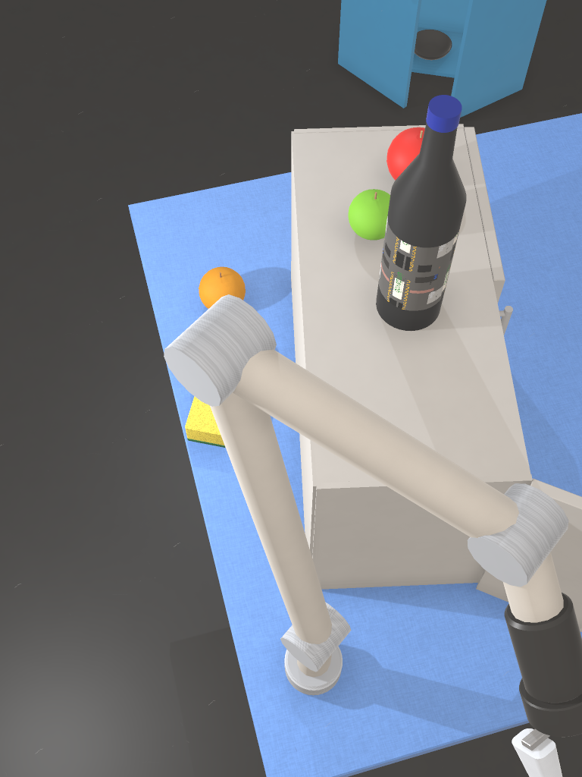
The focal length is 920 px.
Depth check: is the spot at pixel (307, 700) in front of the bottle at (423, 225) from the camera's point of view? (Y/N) N.
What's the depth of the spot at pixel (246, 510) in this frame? 4.3 ft.
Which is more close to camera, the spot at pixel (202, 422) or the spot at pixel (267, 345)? The spot at pixel (267, 345).
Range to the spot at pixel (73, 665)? 6.6 ft.
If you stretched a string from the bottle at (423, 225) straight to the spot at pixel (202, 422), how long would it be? 1.8 ft.
